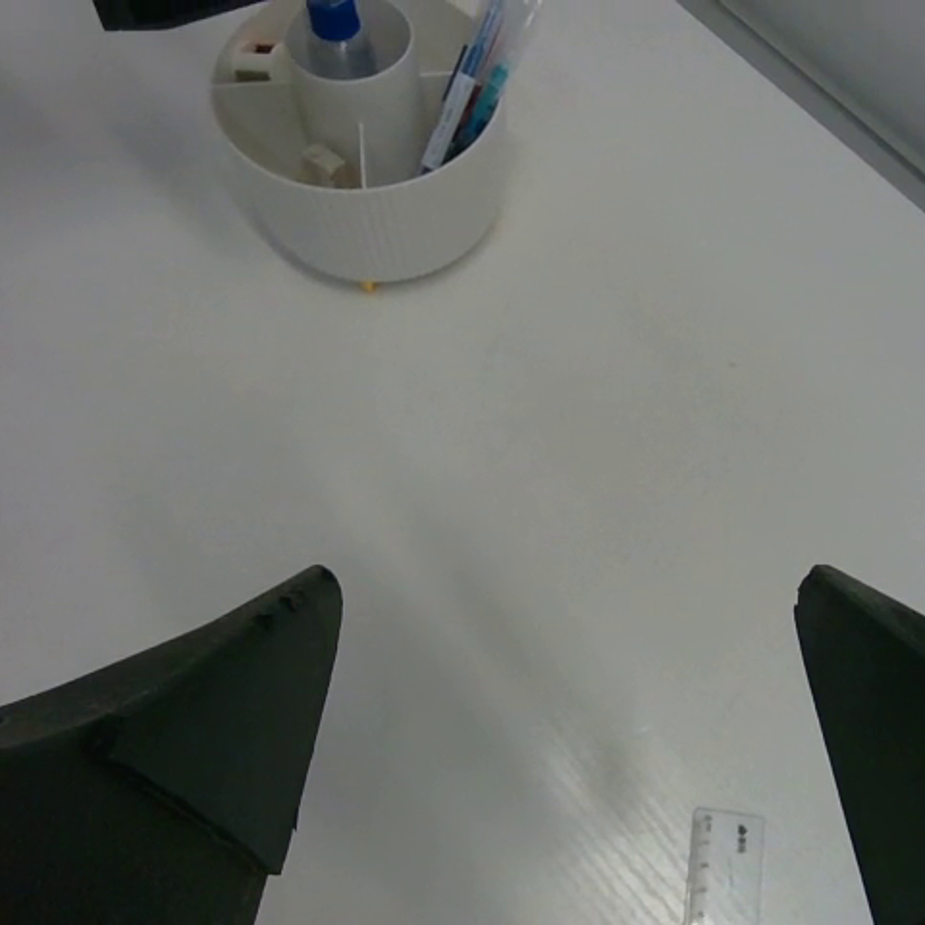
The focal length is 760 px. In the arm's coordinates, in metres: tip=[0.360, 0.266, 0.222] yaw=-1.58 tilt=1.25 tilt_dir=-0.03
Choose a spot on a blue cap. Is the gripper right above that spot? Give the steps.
Blue cap: pixel (340, 29)
Where the gripper would land: (541, 710)
Offset right in the image ≈ -0.100 m
Offset up in the image ≈ 0.290 m
Image right, in the arm's axes = (cos(yaw), sin(yaw)) = (cos(-1.58), sin(-1.58)) = (-0.009, -1.000)
Image up, in the arm's axes = (-sin(yaw), cos(yaw)) = (1.000, -0.009)
Move = offset right * image right + offset up * image up = -0.100 * (-0.009, -1.000) + 0.290 * (1.000, -0.009) = (0.291, 0.097) m
Target = tip + move = (0.360, 0.266) + (0.291, 0.097) = (0.651, 0.363) m
Length of the move = sqrt(0.291^2 + 0.097^2) = 0.307 m
Lined up (within 0.02 m)? 0.307 >= 0.02, so no
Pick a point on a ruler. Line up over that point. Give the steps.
Ruler: pixel (729, 839)
Where the gripper would land: (541, 710)
Offset right in the image ≈ 0.088 m
Offset up in the image ≈ -0.057 m
Image right, in the arm's axes = (cos(yaw), sin(yaw)) = (cos(-1.58), sin(-1.58)) = (-0.009, -1.000)
Image up, in the arm's axes = (-sin(yaw), cos(yaw)) = (1.000, -0.009)
Move = offset right * image right + offset up * image up = 0.088 * (-0.009, -1.000) + (-0.057) * (1.000, -0.009) = (-0.058, -0.087) m
Target = tip + move = (0.360, 0.266) + (-0.058, -0.087) = (0.302, 0.179) m
Length of the move = sqrt((-0.058)^2 + (-0.087)^2) = 0.105 m
Already lined up (within 0.02 m)? 0.105 >= 0.02, so no
